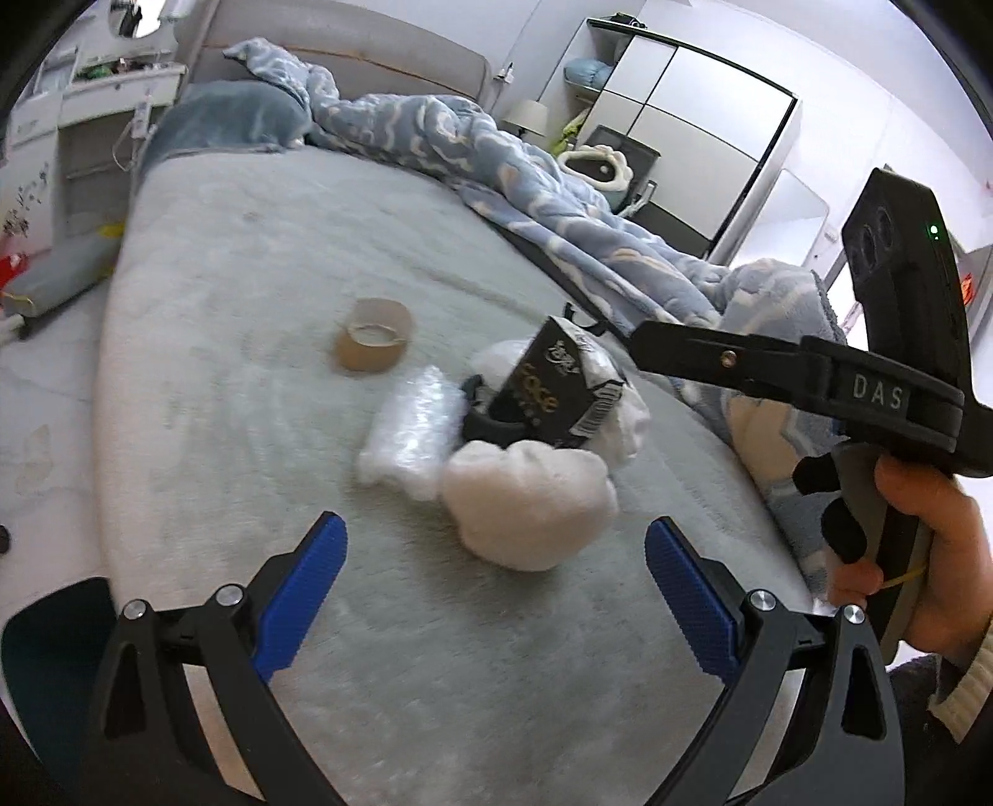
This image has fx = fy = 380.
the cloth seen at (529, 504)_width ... 6.3 centimeters.
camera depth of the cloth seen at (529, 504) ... 12.5 centimeters.
